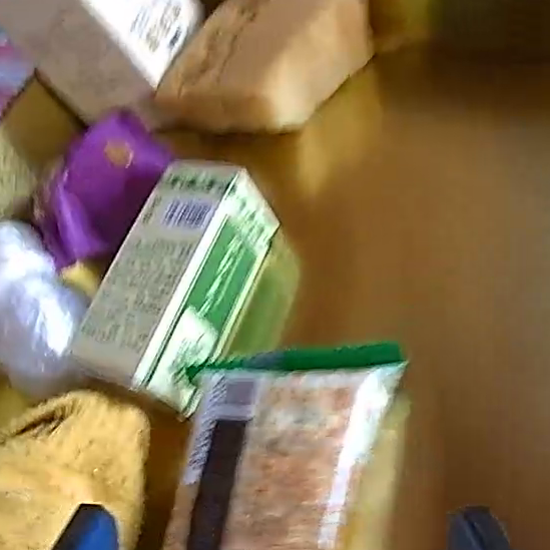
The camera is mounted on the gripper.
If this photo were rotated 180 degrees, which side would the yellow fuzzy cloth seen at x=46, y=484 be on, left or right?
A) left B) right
B)

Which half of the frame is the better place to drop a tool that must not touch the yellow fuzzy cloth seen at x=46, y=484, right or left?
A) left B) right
B)

